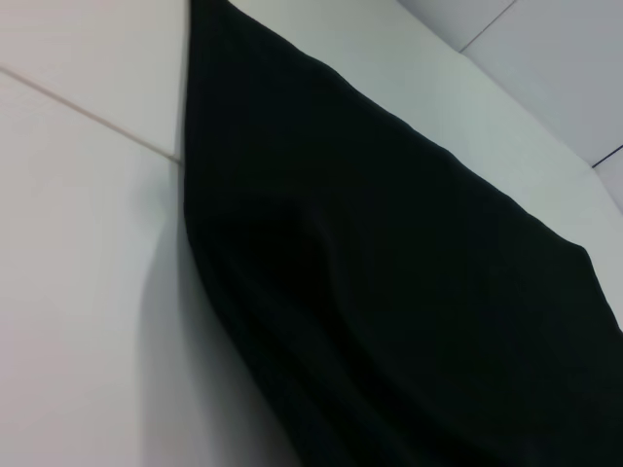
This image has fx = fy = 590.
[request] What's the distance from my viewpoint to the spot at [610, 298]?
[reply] 69.3 centimeters
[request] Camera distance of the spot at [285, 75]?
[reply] 44.0 centimeters
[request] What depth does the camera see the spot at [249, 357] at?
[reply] 25.2 centimeters
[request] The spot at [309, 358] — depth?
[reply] 26.8 centimeters
